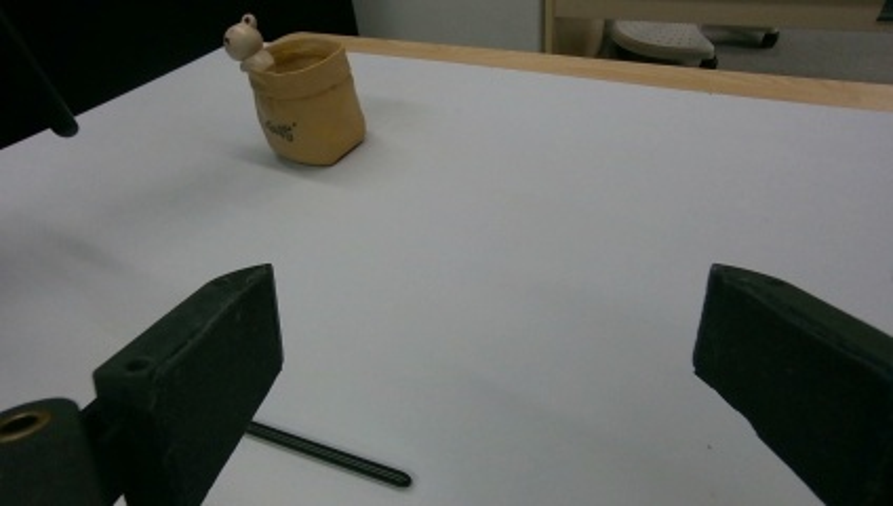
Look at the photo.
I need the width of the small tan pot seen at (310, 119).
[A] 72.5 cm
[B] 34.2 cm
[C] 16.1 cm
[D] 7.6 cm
D
